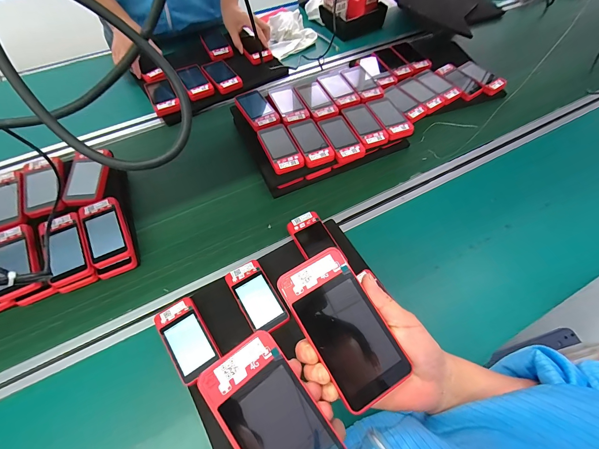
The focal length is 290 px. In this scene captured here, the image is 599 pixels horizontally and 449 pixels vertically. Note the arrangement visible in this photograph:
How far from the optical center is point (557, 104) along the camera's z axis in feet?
2.479

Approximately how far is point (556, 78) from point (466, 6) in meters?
0.366

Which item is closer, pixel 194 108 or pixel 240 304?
pixel 240 304

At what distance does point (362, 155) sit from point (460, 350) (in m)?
1.041

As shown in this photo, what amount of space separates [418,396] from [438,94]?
2.308 feet

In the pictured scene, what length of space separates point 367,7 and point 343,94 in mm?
368

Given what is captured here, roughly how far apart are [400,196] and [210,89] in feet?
1.676

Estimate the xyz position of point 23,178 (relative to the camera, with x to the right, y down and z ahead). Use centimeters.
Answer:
(-50.7, -8.5, 53.9)

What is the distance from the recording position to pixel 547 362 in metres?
0.259

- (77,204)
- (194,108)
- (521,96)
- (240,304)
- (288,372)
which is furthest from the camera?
(521,96)

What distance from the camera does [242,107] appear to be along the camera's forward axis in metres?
0.647

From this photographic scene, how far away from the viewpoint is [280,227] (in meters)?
0.572

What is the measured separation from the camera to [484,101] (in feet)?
2.474

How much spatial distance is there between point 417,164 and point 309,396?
1.868 feet

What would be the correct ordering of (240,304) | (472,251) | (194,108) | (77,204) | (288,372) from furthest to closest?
(472,251)
(194,108)
(77,204)
(240,304)
(288,372)

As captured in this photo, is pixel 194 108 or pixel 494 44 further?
pixel 494 44

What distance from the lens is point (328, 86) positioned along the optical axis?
683 mm

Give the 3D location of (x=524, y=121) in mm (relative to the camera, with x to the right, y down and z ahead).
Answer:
(603, -275, 788)

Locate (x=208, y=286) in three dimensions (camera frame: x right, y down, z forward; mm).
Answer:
(-155, 105, 499)

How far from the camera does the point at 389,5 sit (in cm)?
83.9

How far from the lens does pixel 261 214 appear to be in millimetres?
655

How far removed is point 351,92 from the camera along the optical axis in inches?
26.63

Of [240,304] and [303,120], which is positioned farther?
[303,120]
